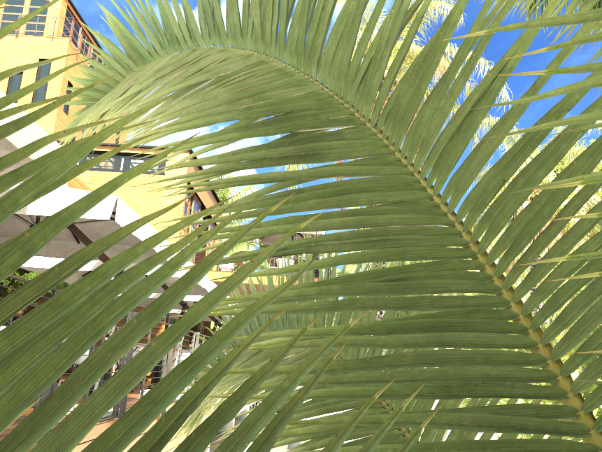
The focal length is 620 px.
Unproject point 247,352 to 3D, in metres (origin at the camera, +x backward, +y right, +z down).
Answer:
(-1.81, -0.16, 0.37)

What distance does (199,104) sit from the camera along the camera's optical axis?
1.09 meters

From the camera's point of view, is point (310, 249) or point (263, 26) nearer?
point (310, 249)

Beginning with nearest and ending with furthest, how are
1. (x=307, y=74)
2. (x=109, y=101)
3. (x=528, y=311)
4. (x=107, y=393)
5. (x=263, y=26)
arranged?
1. (x=107, y=393)
2. (x=528, y=311)
3. (x=307, y=74)
4. (x=263, y=26)
5. (x=109, y=101)

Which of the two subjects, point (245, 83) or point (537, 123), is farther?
point (245, 83)

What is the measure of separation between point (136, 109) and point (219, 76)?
24 cm

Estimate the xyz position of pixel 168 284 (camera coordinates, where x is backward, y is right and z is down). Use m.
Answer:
(-10.83, -2.31, 1.02)

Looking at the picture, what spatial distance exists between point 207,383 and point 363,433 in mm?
766

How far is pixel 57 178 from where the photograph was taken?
471mm

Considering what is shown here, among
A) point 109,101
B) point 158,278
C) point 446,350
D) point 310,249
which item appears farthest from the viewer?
point 109,101

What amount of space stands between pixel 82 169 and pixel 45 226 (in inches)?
4.9

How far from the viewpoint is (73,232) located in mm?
6341

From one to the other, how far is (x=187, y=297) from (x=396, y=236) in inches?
447

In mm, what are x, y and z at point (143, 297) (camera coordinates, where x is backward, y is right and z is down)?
(-432, -110, 50)

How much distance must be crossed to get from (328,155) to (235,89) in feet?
1.06

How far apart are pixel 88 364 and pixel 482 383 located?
1.20 feet

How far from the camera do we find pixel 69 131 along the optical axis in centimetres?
58

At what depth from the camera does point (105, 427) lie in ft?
17.9

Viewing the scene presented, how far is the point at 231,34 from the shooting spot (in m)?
1.32

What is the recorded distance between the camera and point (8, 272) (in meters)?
0.43

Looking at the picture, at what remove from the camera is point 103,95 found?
6.43 ft

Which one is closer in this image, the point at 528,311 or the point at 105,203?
the point at 528,311

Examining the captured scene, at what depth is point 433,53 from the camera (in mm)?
835
